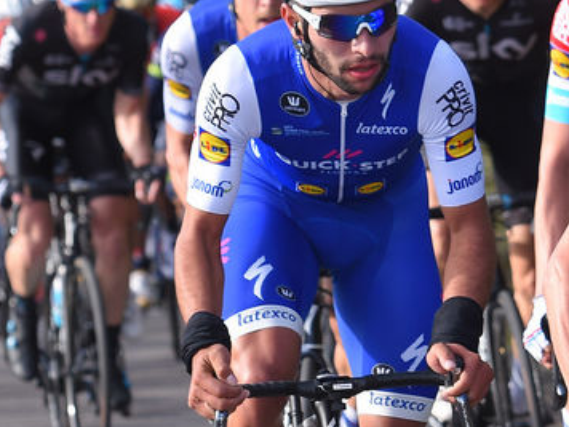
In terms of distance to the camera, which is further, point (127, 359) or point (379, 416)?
point (127, 359)

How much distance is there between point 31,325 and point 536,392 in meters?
5.68

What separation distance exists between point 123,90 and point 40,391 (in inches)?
169

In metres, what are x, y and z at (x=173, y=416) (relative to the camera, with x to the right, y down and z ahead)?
(-0.64, 1.17, 20.33)

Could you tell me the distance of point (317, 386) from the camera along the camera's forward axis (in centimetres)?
828

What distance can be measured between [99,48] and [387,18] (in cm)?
942

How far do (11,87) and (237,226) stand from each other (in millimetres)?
8469

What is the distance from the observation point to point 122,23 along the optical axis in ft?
60.9

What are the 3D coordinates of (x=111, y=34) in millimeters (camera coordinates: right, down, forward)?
(-908, -937, 18461)

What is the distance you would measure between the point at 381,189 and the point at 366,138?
443mm

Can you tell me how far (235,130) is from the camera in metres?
9.26

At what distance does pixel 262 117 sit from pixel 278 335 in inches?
23.2

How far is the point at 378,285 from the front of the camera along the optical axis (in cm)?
974

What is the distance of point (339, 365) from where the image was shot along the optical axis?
13454mm

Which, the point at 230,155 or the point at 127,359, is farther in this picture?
the point at 127,359

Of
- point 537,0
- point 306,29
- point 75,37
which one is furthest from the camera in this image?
point 75,37

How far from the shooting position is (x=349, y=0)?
28.9ft

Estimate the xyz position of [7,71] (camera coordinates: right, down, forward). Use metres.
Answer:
(-1.42, -0.73, 18.03)

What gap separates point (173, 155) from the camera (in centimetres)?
1448

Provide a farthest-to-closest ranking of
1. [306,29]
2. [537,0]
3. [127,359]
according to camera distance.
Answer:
[127,359] > [537,0] > [306,29]

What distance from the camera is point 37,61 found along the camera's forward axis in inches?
718

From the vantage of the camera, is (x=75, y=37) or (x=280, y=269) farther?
(x=75, y=37)

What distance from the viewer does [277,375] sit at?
9.20 m
